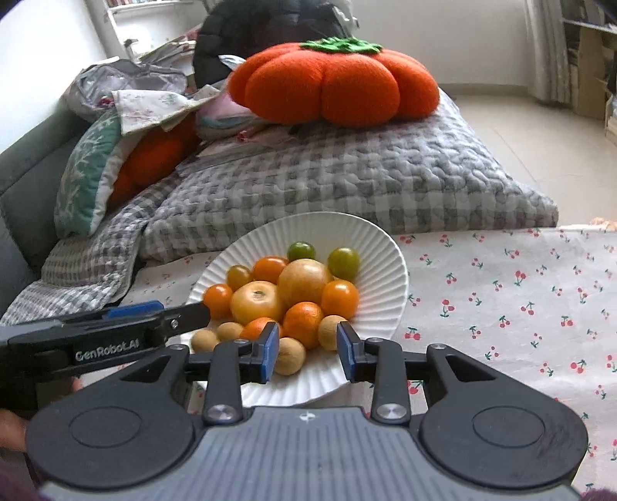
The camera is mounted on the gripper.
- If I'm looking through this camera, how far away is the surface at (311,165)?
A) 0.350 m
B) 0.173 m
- A
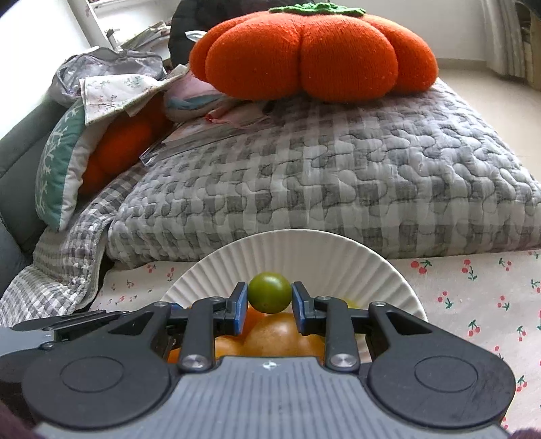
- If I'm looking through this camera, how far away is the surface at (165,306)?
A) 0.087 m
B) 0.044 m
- A
